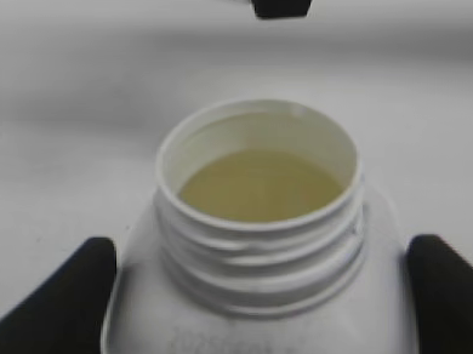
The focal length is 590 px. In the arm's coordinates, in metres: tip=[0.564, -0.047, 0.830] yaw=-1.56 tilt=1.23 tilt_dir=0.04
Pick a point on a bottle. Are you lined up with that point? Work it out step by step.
Bottle: pixel (246, 314)
Where the gripper would land if lowered straight down: below the picture
Gap right in the picture ≈ -0.001 m
Gap up in the picture ≈ -0.019 m (measured in the arm's xy plane; from this camera angle, the point appears above the landing spot)
Picture right, in the arm's axes = (cos(yaw), sin(yaw)) = (cos(-1.56), sin(-1.56)) = (0.011, -1.000)
Picture up, in the arm's axes = (-sin(yaw), cos(yaw)) = (1.000, 0.011)
Move = gap right · picture right + gap up · picture up = -0.001 · (0.011, -1.000) + (-0.019) · (1.000, 0.011) = (-0.019, 0.001) m
New position = tip + move = (0.564, -0.047) + (-0.019, 0.001) = (0.545, -0.046) m
Length of the move = √((-0.019)² + 0.001²) = 0.019 m
Lined up (within 0.02 m)? 0.019 < 0.02, so yes
